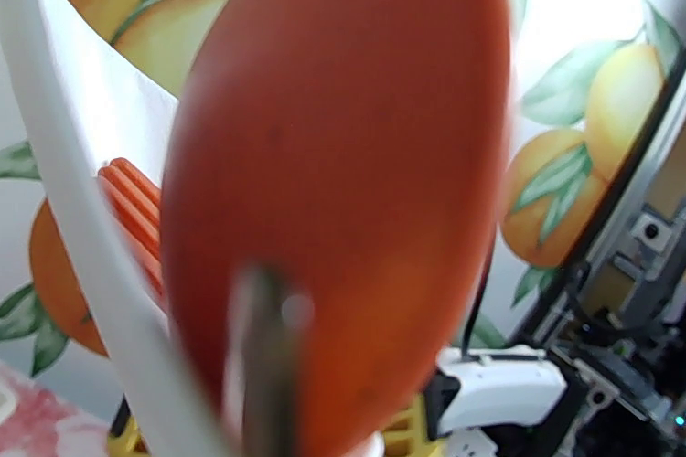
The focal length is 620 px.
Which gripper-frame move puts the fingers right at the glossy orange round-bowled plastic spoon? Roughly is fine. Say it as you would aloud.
Right by one centimetre, up by five centimetres, forward by zero centimetres
